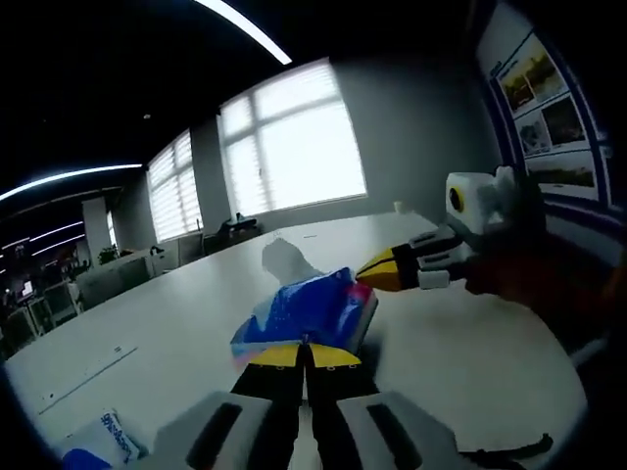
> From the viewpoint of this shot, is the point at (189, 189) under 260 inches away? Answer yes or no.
yes
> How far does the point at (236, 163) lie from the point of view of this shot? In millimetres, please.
2601 millimetres
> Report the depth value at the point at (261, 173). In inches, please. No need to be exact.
99 inches
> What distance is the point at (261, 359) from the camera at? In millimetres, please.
88 millimetres
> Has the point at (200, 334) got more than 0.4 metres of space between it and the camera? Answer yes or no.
no
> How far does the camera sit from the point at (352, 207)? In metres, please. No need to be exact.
2.12 metres
